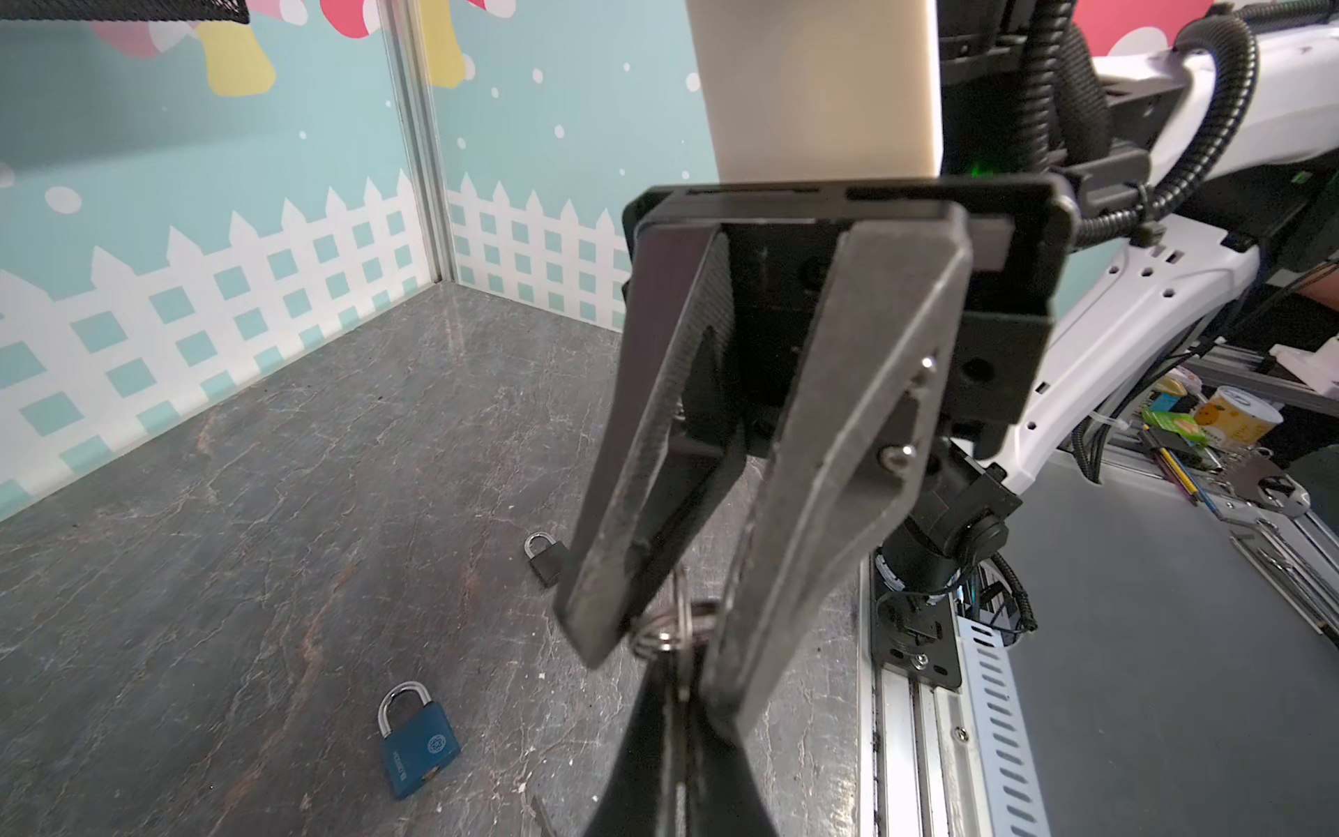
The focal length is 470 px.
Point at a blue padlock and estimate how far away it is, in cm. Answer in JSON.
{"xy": [419, 740], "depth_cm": 30.1}
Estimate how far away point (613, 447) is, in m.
0.079
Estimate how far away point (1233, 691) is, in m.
0.407
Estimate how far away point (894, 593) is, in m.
0.426
